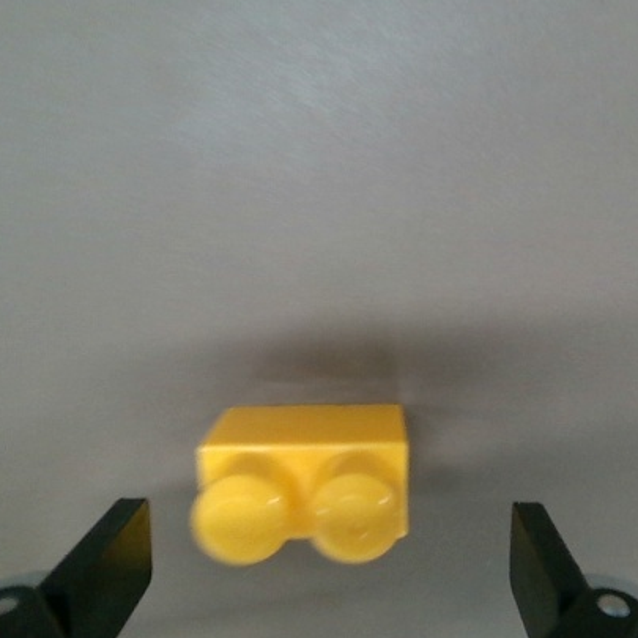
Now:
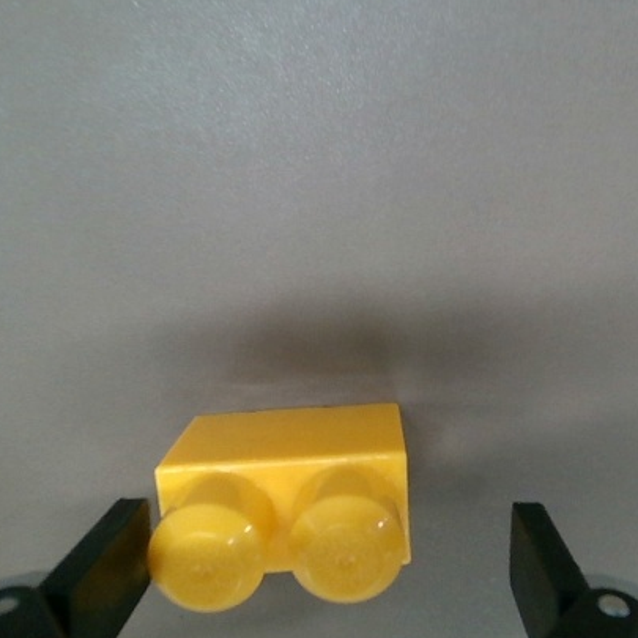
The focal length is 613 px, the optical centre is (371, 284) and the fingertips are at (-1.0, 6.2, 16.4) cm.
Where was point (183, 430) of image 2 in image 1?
[220, 418]
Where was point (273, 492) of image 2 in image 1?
[295, 470]
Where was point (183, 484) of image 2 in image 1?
[221, 460]
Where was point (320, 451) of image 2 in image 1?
[335, 439]
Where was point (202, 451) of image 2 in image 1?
[236, 435]
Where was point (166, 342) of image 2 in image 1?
[207, 348]
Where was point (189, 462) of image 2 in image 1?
[226, 443]
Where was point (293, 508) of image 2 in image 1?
[312, 482]
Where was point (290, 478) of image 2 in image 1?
[310, 460]
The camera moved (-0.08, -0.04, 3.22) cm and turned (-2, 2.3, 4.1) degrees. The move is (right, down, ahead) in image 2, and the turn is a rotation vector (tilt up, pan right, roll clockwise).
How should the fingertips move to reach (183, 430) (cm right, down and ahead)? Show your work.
Match in image 1: (220, 418)
Lens distortion: small
Corrected for the turn = (220, 418) rotated by (2, -2.3, -4.1) degrees = (204, 408)
Disparity in y = 408 - 430 = -22 px
Pixels from centre = 408 - 284 = 124 px
Depth = (focal length * move down - pixels from centre * move ahead) / disparity = (613 * (-0.04) - 124 * 3.22) / (-22) = (-24.52 - 399.28) / (-22) = -423.8 / (-22) = 19.3 cm
Right of the camera = (x - centre x) * depth / focal length = (183 - 371) * 19.3 / 613 = -5.9 cm
Down from the camera = (y - centre y) * depth / focal length = (430 - 284) * 19.3 / 613 = 4.6 cm
Offset = (right, down, depth) - fingertips = (-5.9, 4.6, 19.3) - (-1.0, 6.2, 16.4) = (-4.9, -1.6, 2.9) cm
Between the fingers? no
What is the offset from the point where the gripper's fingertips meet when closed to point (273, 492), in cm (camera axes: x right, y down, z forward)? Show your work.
Match in image 1: (295, 470)
Lens distortion: small
Corrected for the turn = (295, 470) rotated by (2, -2.3, -4.1) degrees = (283, 454)
Disparity in y = 454 - 492 = -38 px
Pixels from centre = 454 - 284 = 170 px
Depth = (focal length * move down - pixels from centre * move ahead) / disparity = (613 * (-0.04) - 170 * 3.22) / (-38) = (-24.52 - 547.4) / (-38) = -571.92 / (-38) = 15.1 cm
Right of the camera = (x - centre x) * depth / focal length = (273 - 371) * 15.1 / 613 = -2.4 cm
Down from the camera = (y - centre y) * depth / focal length = (492 - 284) * 15.1 / 613 = 5.1 cm
Offset = (right, down, depth) - fingertips = (-2.4, 5.1, 15.1) - (-1.0, 6.2, 16.4) = (-1.4, -1.1, -1.3) cm
Between the fingers? maybe
